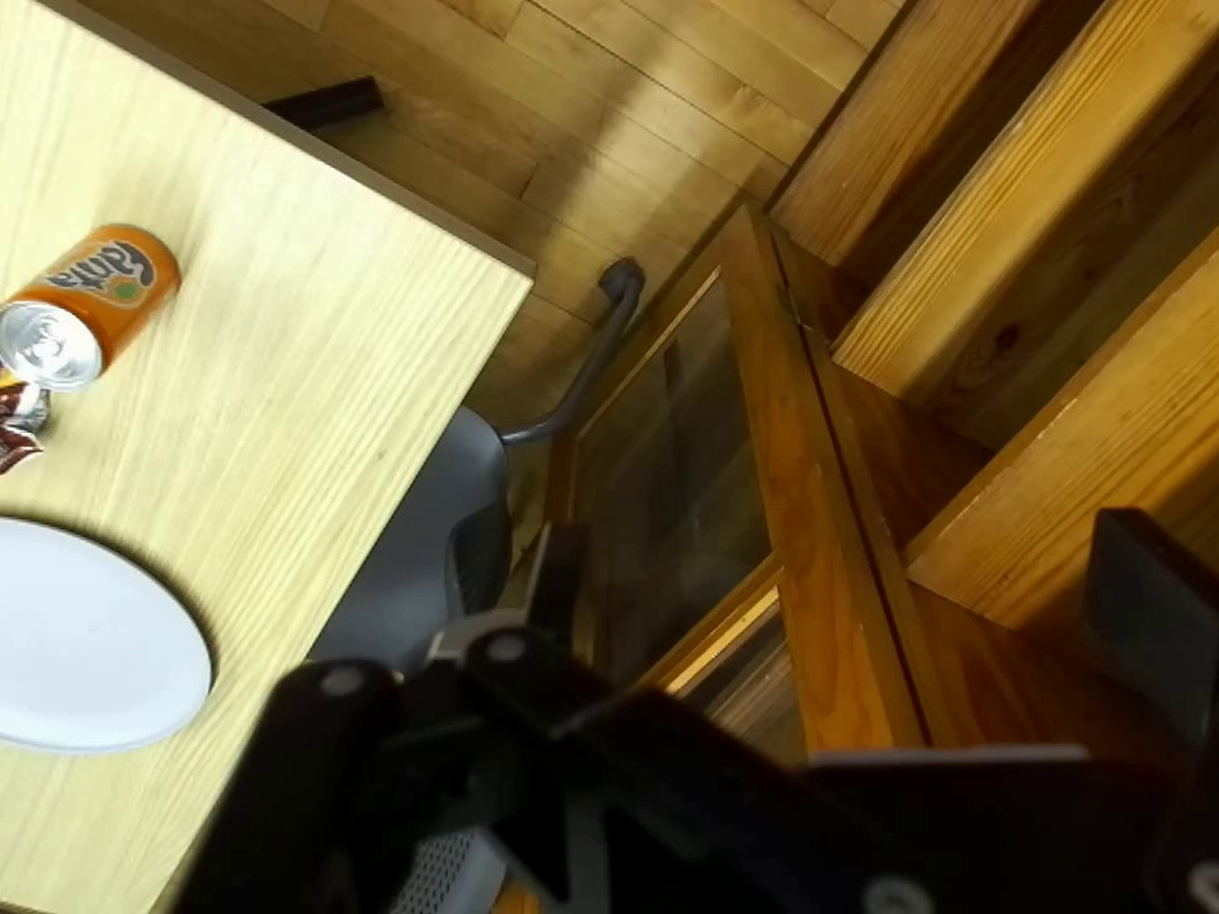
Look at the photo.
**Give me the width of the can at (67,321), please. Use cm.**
6 cm

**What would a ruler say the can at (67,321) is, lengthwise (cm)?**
11 cm

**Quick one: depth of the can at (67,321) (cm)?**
49 cm

